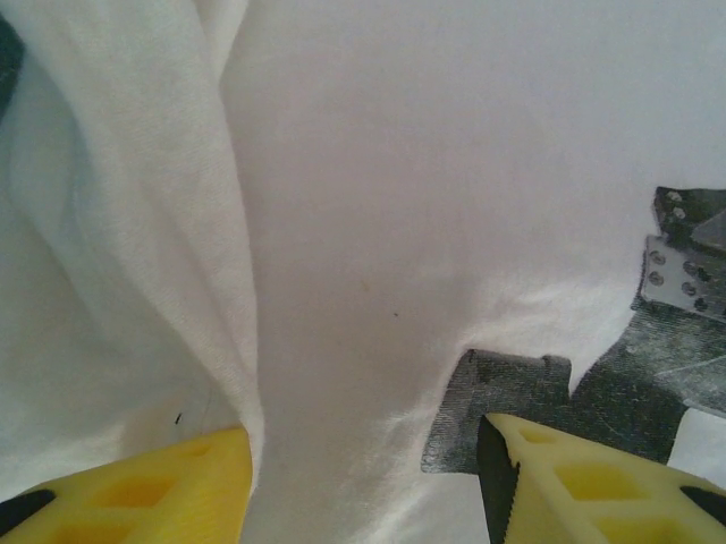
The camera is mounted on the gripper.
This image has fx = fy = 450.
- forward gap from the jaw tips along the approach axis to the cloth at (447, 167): 4.2 cm
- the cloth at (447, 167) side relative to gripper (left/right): right
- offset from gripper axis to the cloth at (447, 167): 2.1 cm to the right and 4.7 cm up
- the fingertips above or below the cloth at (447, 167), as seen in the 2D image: below
